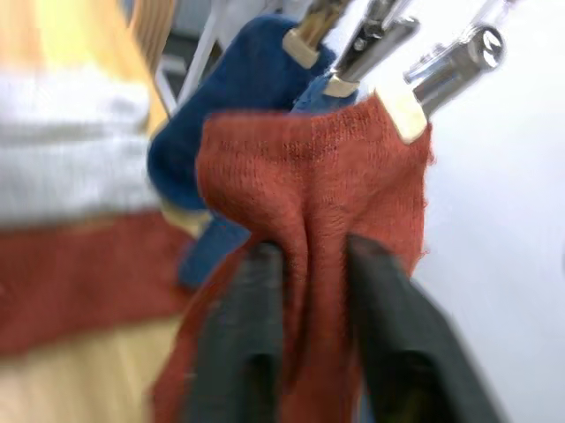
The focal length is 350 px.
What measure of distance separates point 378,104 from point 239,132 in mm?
42

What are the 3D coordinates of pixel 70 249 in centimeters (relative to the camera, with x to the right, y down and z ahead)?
(-14.8, 2.9, 23.8)

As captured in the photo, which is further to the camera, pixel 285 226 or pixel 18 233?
pixel 18 233

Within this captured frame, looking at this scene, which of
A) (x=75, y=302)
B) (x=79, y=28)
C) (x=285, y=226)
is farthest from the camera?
(x=79, y=28)

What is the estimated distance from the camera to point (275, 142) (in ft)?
0.317

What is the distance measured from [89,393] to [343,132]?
207 mm

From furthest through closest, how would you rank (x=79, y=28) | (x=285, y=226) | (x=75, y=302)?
(x=79, y=28)
(x=75, y=302)
(x=285, y=226)

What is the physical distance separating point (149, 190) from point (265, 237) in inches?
9.23

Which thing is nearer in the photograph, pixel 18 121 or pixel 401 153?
pixel 401 153

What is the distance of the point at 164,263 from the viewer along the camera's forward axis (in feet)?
0.878

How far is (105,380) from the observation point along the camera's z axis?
0.668 ft

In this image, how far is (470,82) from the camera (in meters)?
0.109

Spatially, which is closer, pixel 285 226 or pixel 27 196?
pixel 285 226

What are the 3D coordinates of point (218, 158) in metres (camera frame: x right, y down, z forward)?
(-0.018, -0.014, 0.096)

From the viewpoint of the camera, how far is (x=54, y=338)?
0.202 meters

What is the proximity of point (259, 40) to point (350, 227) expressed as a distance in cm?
16.0

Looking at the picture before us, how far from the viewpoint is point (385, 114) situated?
0.102 meters

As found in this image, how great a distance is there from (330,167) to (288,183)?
13mm

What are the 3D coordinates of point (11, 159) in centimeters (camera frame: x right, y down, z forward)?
(-20.0, -3.6, 25.0)

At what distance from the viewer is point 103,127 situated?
12.58 inches

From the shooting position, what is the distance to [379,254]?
0.083 meters

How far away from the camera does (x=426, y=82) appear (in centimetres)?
10.8
